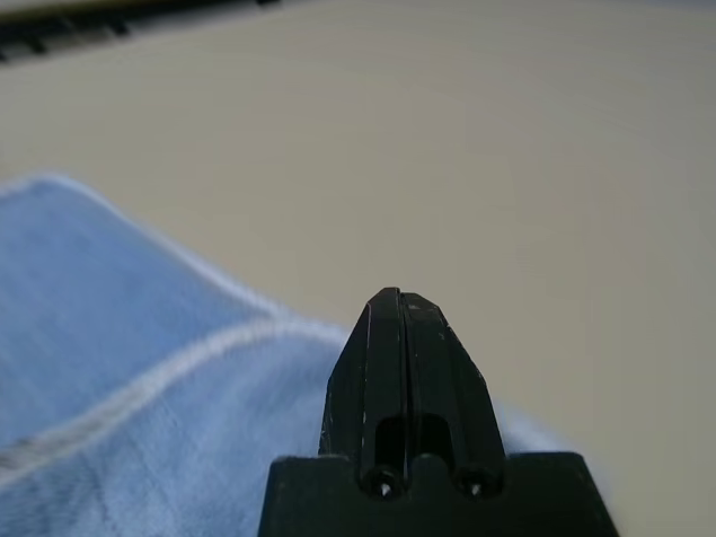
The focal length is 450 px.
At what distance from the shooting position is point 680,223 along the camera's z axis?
0.769 feet

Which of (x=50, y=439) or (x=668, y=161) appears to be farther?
(x=668, y=161)

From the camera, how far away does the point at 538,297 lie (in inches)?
7.65

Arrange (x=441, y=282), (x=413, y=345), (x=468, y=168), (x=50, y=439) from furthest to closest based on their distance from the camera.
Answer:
(x=468, y=168)
(x=441, y=282)
(x=50, y=439)
(x=413, y=345)

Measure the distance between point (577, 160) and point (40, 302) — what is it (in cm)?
30.8

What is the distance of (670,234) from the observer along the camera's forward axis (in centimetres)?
22.8

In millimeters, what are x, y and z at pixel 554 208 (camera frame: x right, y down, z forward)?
(109, -33, 247)

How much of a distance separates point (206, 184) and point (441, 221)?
144 millimetres

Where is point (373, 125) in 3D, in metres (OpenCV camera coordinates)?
(0.012, -0.107, 0.333)

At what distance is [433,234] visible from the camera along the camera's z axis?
0.755 ft

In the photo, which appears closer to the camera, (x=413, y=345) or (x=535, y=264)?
(x=413, y=345)

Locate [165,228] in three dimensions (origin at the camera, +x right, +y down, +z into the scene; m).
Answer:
(-0.103, -0.021, 0.234)

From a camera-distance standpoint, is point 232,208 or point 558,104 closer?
point 232,208

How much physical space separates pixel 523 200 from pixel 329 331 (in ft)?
0.48

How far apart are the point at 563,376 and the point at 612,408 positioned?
18 mm

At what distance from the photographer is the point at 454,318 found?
0.18 m

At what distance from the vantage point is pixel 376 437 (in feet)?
0.25

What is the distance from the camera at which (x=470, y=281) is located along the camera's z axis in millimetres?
202

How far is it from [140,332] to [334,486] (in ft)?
0.45

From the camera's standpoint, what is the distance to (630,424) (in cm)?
14.9

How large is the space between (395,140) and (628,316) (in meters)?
0.19

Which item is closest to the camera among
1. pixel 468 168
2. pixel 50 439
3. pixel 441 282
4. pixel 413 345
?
pixel 413 345

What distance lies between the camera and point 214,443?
5.43 inches
